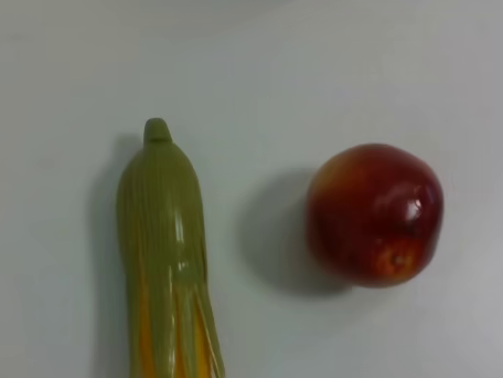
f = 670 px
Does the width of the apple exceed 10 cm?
nope
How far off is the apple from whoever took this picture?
33.5 cm
